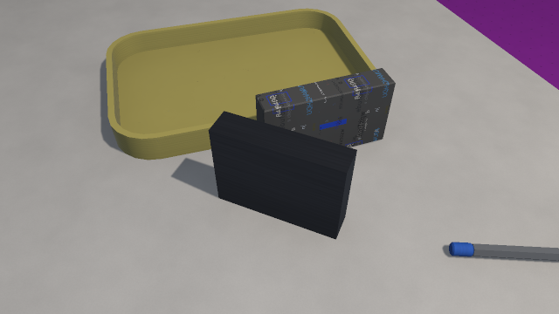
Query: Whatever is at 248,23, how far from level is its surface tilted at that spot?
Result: 90°.
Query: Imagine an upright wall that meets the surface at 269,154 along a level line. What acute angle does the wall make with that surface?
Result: 0°.
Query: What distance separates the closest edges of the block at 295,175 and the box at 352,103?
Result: 0.02 m.
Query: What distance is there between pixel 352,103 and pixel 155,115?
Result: 0.16 m.
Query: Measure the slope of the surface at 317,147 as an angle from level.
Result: 0°.
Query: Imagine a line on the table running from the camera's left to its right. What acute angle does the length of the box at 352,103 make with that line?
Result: 19°.
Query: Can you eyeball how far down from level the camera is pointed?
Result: 46°.
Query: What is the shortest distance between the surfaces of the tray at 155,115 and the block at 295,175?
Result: 0.03 m.
